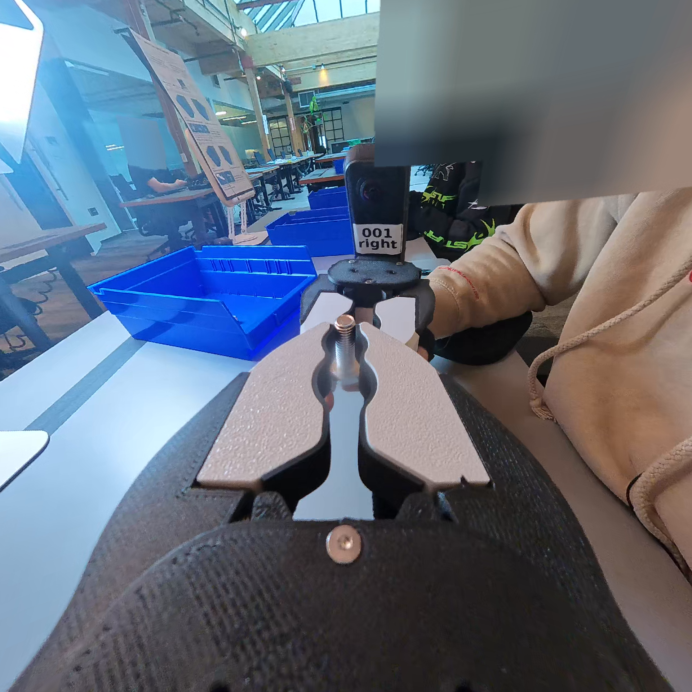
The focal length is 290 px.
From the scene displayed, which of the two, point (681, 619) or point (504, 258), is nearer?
point (681, 619)

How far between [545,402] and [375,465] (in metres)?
0.285

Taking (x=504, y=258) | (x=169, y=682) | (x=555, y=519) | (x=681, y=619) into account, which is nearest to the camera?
(x=169, y=682)

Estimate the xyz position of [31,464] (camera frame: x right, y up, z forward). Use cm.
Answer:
(-33.2, -12.5, 30.6)

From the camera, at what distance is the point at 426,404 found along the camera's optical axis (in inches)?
3.29

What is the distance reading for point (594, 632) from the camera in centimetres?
4.3

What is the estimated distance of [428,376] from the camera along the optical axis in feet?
0.310

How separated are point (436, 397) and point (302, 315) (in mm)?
126

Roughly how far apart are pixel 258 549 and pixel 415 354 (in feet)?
0.245

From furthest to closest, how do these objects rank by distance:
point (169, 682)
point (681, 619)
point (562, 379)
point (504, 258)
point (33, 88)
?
point (33, 88) > point (504, 258) > point (562, 379) > point (681, 619) > point (169, 682)

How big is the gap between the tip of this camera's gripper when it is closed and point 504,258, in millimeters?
294

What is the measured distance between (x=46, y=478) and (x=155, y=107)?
6.479 meters

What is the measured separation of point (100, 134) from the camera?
4.560m

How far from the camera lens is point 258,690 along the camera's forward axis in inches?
1.43

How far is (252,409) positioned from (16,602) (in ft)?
0.959

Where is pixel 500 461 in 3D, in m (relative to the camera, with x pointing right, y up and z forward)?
(0.036, -0.027, 0.068)

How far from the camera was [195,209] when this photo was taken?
305.2cm

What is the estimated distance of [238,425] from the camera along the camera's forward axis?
7.6cm

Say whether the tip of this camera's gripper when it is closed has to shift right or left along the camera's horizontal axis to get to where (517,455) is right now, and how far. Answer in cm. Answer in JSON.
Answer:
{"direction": "right", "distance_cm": 4.2}

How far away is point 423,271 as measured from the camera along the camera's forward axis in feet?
1.978

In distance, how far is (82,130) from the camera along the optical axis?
4.433 meters

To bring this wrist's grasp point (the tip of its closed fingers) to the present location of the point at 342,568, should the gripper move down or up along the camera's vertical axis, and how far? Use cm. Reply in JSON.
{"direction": "down", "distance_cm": 4.5}

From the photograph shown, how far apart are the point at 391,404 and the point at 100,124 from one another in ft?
22.314

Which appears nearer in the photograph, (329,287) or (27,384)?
(329,287)

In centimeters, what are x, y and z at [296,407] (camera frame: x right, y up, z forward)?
(-1.4, -1.7, 8.2)

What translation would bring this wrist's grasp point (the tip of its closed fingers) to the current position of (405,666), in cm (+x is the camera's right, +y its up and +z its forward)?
(0.8, -5.1, -10.6)

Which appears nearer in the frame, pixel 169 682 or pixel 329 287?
pixel 169 682
